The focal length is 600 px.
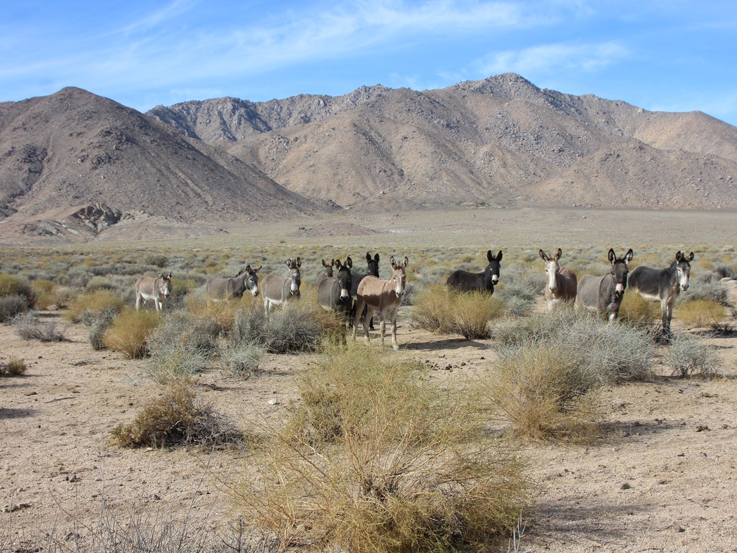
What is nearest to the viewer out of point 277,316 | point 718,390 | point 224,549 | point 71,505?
point 224,549

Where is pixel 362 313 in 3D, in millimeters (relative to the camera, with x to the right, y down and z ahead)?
(-132, 813, 13221)

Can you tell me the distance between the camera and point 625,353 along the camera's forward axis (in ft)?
29.7

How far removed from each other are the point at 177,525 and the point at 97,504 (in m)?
1.09

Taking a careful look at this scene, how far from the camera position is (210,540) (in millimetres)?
4200

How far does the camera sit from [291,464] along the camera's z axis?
408 cm

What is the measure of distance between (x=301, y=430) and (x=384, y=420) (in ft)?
3.83

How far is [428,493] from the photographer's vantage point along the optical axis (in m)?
3.92

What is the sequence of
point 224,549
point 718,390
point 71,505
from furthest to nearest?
point 718,390 → point 71,505 → point 224,549

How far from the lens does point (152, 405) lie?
7.03 meters

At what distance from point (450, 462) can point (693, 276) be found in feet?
72.2

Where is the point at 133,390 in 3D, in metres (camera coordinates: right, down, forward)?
(-3.55, 1.72, 9.14)

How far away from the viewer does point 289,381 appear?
31.5 feet

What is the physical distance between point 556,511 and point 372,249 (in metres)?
42.7

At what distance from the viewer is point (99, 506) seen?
5.12m

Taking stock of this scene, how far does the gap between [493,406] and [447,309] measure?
687 cm

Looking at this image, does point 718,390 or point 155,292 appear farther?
point 155,292

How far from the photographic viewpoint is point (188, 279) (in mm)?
24603

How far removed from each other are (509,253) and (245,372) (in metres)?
35.8

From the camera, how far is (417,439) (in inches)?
176

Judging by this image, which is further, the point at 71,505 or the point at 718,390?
the point at 718,390

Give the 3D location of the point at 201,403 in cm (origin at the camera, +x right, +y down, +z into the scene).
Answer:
(-202, 153, 730)

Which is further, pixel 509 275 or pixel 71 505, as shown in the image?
pixel 509 275
